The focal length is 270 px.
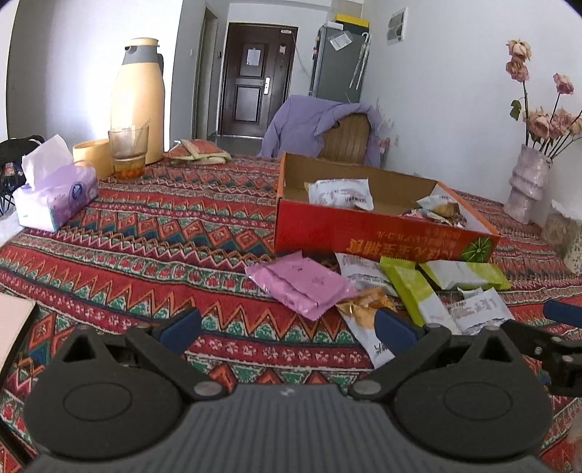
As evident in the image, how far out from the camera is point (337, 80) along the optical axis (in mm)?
2664

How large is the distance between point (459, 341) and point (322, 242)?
24.1 cm

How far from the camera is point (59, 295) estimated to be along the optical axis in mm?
203

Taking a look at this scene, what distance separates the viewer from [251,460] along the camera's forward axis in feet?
0.12

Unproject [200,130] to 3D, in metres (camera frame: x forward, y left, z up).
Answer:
(3.644, 1.304, 1.652)

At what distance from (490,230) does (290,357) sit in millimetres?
353

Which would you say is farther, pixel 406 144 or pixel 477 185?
pixel 406 144

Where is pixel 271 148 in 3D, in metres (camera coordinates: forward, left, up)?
(1.242, 0.082, 0.444)

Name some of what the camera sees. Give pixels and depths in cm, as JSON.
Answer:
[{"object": "counter", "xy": [164, 233], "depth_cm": 33.2}, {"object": "yellow flask", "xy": [138, 99], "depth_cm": 47.9}, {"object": "pink packet", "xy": [300, 283], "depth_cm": 25.1}, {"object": "orange-and-white packet", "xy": [367, 314], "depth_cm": 23.4}, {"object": "open cardboard box", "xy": [382, 233], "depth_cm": 30.9}, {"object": "white packet", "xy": [340, 193], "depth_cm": 30.0}]

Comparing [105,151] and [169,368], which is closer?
[169,368]

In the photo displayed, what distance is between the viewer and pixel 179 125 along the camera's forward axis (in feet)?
8.86

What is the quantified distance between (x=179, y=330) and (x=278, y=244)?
0.22m

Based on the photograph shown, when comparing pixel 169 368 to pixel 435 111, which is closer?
pixel 169 368

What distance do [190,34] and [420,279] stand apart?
129.62 inches

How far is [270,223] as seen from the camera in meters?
0.39

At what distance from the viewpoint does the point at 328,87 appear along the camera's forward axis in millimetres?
2721

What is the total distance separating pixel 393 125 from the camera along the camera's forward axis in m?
1.92

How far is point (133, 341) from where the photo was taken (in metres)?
0.08
